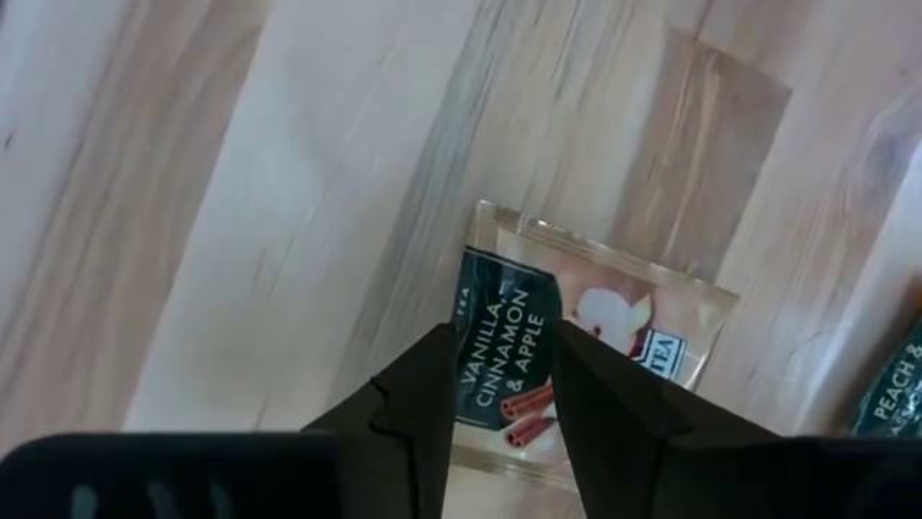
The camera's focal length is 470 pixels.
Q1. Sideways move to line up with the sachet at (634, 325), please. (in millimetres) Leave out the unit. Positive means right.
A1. +36

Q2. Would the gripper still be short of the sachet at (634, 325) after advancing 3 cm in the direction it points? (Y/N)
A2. N

